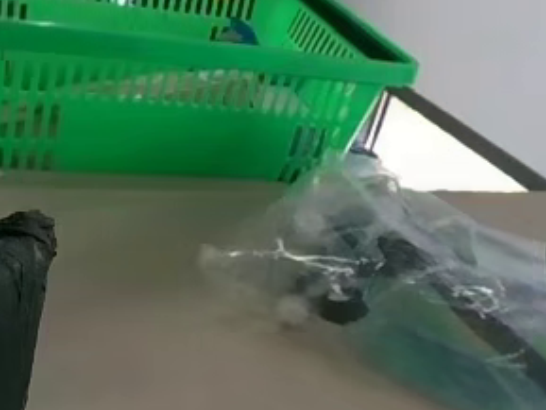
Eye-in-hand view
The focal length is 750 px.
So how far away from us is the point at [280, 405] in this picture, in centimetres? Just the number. 43.0
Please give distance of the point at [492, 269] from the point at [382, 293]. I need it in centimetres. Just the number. 7.4
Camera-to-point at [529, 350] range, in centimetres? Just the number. 43.5
